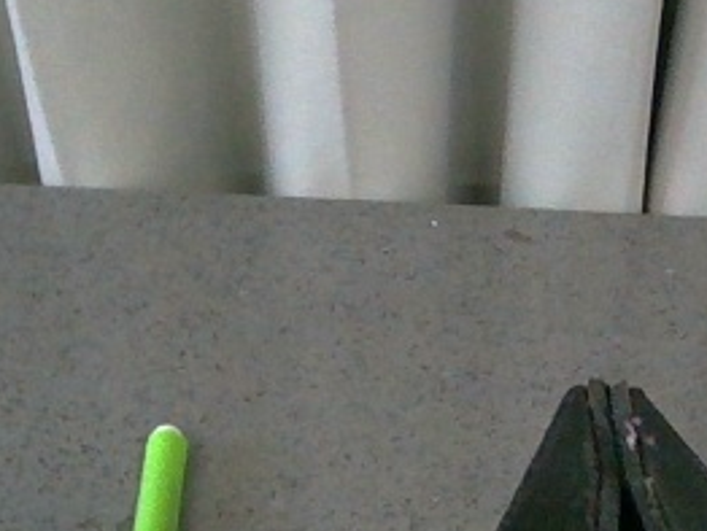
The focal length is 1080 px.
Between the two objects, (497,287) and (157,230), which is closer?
(497,287)

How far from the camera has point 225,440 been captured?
0.457m

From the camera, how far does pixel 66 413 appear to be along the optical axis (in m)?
0.472

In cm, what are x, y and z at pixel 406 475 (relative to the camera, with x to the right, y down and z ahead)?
(2.2, 8.4, 43.8)

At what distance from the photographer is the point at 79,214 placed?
59.4 cm

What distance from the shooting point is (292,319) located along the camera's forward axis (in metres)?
0.518

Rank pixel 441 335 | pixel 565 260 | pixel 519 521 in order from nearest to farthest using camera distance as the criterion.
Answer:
1. pixel 519 521
2. pixel 441 335
3. pixel 565 260

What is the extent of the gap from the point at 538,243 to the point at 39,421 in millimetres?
256

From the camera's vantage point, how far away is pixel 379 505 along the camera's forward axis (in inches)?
16.77

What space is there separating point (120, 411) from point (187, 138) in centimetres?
19.4

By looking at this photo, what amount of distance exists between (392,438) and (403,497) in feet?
0.105

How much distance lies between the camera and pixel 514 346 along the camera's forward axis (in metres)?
0.498

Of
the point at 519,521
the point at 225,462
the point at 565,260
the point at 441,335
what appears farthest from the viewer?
the point at 565,260

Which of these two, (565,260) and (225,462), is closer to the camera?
(225,462)

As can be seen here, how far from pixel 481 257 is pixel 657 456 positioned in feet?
1.548

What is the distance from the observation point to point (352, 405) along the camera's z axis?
0.470 metres

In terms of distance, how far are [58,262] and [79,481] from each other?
0.151 meters

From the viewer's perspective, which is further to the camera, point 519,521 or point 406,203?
point 406,203

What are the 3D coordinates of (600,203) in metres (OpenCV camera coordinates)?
(0.136, -0.034, 0.582)

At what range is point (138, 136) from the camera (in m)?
0.600

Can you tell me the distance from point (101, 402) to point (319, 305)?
4.31 inches

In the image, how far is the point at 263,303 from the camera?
20.80 inches

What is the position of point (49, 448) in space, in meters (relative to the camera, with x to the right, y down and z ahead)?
(-0.121, 0.073, 0.457)
